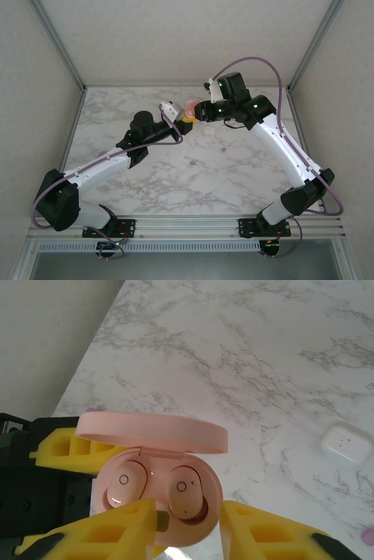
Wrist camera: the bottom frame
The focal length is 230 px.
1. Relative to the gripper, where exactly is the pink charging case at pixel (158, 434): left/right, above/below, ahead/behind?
Left 0.9 cm, up 3.8 cm, back 0.5 cm.
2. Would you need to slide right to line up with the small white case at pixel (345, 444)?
Yep.
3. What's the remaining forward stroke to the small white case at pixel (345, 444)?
21.9 cm.
